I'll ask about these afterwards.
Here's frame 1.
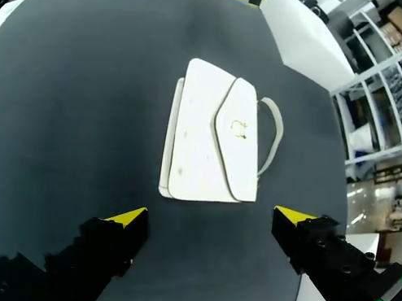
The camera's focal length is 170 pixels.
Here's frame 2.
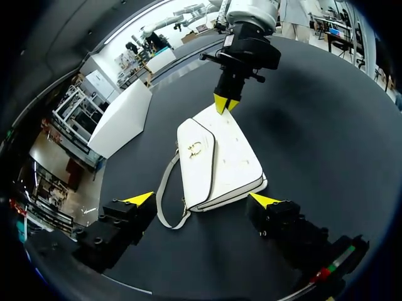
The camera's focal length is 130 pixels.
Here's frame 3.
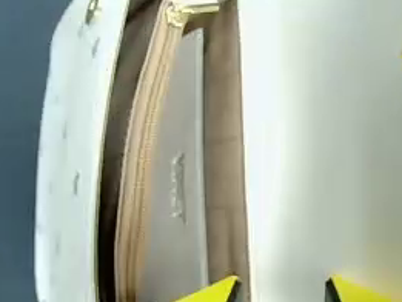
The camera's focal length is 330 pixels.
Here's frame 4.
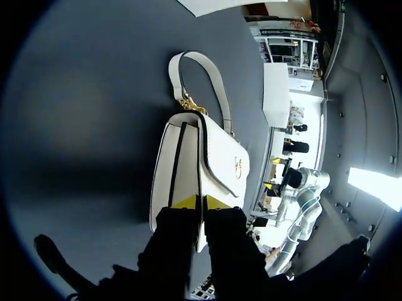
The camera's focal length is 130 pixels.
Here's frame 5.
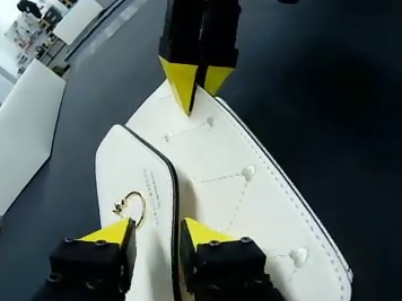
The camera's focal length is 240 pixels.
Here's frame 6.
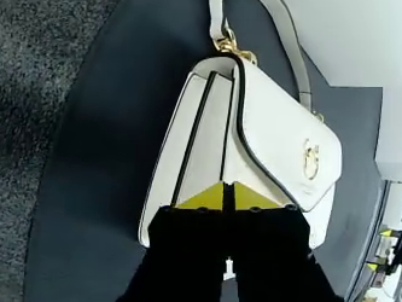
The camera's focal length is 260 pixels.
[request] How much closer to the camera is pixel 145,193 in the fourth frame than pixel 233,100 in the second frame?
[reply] 4.2 inches
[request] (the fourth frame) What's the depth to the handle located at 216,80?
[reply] around 8.2 inches
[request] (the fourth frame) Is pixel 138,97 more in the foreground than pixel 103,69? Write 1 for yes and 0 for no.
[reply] 0
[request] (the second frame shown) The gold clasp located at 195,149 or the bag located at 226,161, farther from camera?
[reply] the gold clasp
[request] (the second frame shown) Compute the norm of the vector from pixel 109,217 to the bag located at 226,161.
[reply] around 7.0 inches
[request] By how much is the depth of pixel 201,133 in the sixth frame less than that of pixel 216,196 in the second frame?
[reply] 1.6 inches
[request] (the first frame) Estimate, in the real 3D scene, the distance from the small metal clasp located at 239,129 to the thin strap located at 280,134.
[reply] around 6.4 inches
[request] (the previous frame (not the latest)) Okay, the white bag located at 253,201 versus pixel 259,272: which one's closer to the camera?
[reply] pixel 259,272
